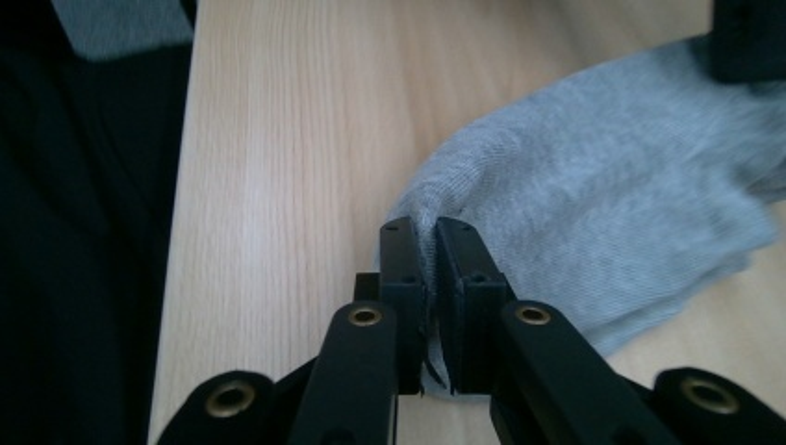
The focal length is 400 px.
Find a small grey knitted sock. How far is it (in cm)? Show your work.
Pixel: (612, 180)
Edges: (549, 88), (681, 307)
Size in the image = √((681 - 549)² + (307 - 88)²) = 256 px
Physical size ≈ 8.6 cm
Distance from the camera = focal length · physical size / size in the image = 400 · 8.6 / 256 = 13.4 cm
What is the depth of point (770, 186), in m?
0.15
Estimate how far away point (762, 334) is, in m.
0.14
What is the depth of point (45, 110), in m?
0.20
